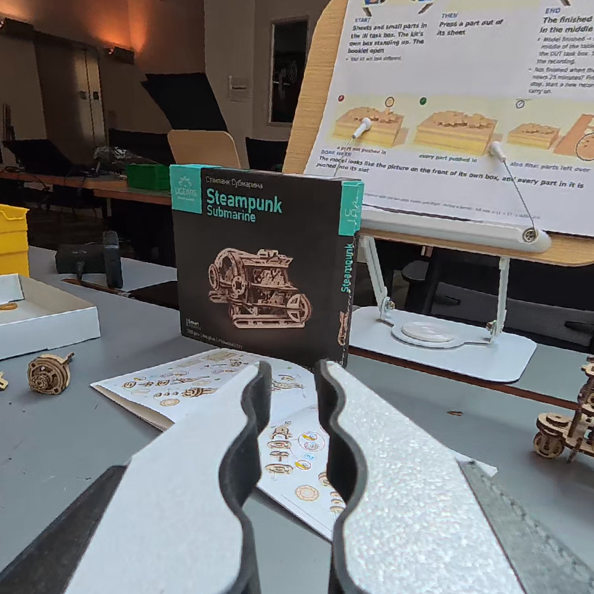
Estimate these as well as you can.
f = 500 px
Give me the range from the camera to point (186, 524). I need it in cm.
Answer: 7.5
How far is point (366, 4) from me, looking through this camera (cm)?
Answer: 56.1
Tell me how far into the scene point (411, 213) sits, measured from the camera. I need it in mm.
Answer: 493
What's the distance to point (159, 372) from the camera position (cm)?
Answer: 45.2
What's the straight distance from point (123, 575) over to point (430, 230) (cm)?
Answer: 44.0
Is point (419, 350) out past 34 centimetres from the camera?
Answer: Yes.
